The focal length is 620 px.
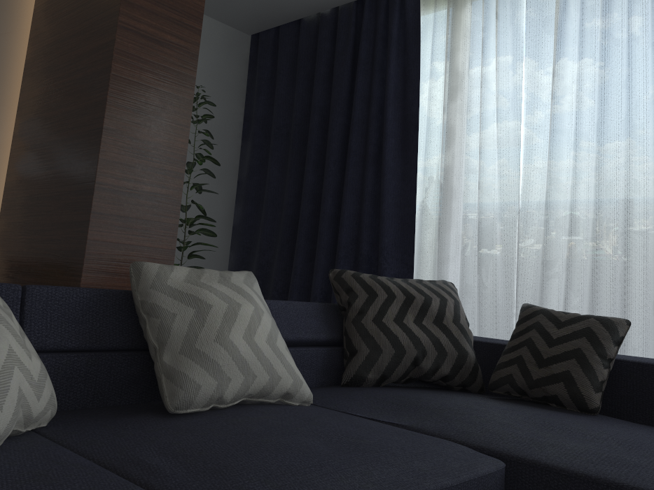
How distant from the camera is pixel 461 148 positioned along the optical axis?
3485 millimetres

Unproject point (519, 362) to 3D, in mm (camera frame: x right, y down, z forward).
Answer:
(682, 415, 2245)

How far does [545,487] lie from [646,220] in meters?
1.76

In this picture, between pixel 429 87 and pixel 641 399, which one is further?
pixel 429 87

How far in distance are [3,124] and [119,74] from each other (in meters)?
1.17

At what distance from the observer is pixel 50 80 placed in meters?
3.18

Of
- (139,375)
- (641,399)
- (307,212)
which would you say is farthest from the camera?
(307,212)

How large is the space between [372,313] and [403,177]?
142 cm

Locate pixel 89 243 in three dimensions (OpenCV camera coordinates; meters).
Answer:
(-1.03, -0.01, 2.69)

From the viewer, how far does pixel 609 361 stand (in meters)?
2.14

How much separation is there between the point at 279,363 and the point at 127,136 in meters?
1.51

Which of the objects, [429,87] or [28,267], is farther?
[429,87]

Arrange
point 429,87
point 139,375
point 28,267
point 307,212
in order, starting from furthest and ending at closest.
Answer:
point 307,212, point 429,87, point 28,267, point 139,375

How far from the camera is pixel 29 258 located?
10.0 feet

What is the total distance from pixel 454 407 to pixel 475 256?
156 centimetres

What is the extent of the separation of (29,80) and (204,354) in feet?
8.17

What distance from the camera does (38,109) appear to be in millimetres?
3231

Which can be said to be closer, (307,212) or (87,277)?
(87,277)

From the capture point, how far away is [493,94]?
336 cm

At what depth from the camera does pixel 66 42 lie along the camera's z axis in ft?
10.2

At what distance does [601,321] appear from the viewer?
7.24ft

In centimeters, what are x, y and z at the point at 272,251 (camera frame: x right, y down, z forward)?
(-38, 4, 430)

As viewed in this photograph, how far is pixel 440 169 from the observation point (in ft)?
11.7
